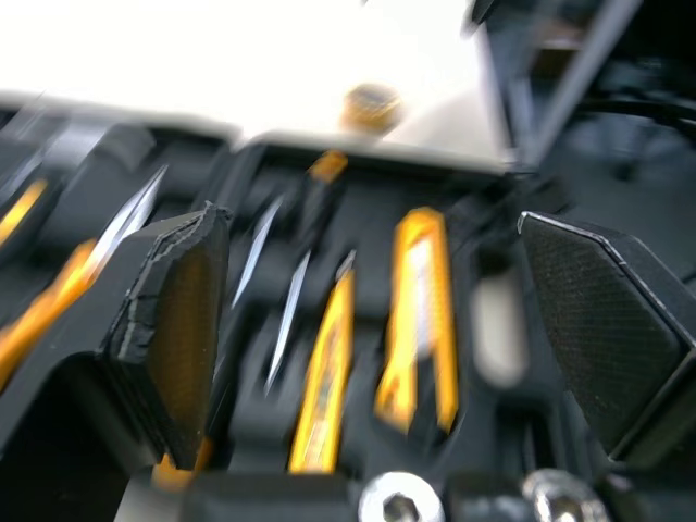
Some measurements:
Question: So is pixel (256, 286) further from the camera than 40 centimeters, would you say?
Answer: no

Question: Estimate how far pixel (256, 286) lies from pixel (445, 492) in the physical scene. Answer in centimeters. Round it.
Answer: 16 centimeters

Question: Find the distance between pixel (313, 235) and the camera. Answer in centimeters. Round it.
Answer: 23 centimeters

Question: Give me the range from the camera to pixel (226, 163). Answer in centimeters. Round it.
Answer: 25 centimeters

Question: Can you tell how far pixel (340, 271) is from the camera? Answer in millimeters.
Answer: 216 millimeters

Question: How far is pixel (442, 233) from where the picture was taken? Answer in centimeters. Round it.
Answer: 24 centimeters

